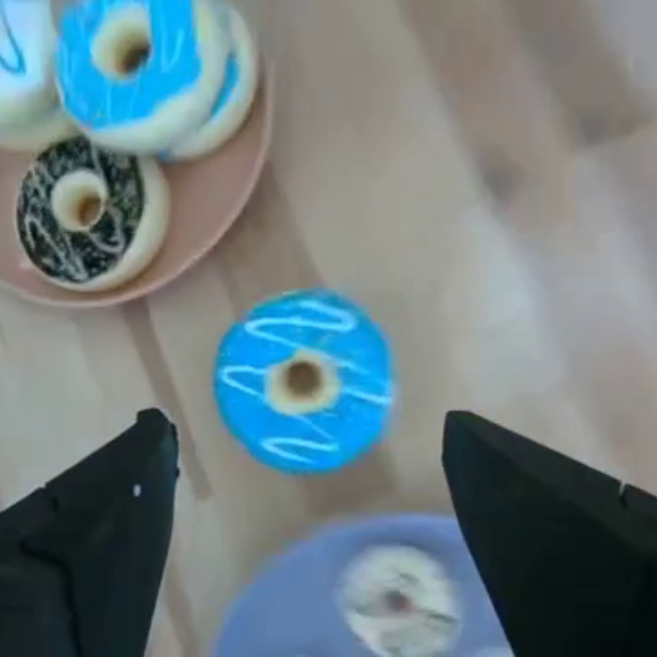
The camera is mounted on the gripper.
Query: how far to the blue-iced donut seen at (x=305, y=380) from the fingertips
Result: Approximately 15.8 centimeters.
